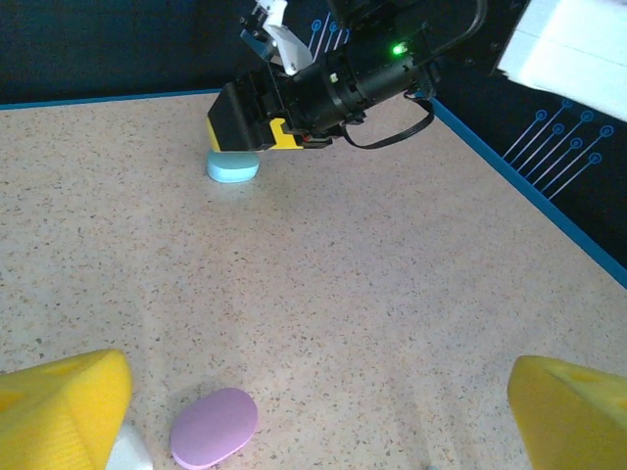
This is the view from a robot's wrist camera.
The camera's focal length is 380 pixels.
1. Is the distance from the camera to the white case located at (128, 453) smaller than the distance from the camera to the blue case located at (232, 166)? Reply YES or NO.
YES
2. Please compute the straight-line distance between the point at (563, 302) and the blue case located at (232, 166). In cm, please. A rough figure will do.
Somewhere around 45 centimeters.
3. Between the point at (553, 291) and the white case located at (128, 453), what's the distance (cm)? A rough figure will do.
Just about 51 centimeters.
